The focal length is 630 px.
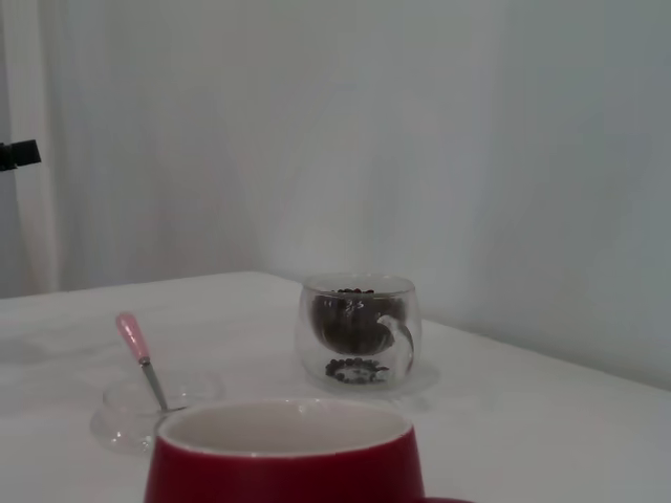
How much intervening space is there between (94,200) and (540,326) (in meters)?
1.133

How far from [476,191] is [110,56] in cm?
90.5

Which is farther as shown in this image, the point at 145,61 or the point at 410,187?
the point at 145,61

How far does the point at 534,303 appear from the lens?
0.584 meters

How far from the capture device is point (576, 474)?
358mm

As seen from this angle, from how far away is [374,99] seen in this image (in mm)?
706

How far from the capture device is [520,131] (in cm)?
57.2

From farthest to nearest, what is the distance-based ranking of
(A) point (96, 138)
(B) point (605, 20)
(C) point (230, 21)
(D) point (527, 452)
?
(A) point (96, 138), (C) point (230, 21), (B) point (605, 20), (D) point (527, 452)

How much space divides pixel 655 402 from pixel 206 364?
0.350 m

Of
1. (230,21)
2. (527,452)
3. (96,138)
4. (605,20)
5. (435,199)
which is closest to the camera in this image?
(527,452)

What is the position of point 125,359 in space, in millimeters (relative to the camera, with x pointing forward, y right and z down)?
(548, -186, 92)

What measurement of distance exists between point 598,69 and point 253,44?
503 mm

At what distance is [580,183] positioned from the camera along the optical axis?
0.535 meters

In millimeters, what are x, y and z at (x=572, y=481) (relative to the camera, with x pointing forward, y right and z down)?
(350, 126, 125)

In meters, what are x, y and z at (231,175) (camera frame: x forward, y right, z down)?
(0.963, -0.169, -0.118)

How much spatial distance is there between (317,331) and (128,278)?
0.959 m

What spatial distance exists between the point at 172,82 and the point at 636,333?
0.829m

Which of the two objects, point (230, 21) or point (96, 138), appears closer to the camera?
point (230, 21)

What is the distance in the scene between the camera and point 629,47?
493 millimetres

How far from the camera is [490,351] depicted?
57.9 centimetres

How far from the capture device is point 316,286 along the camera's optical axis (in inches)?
20.53

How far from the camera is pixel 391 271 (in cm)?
72.1
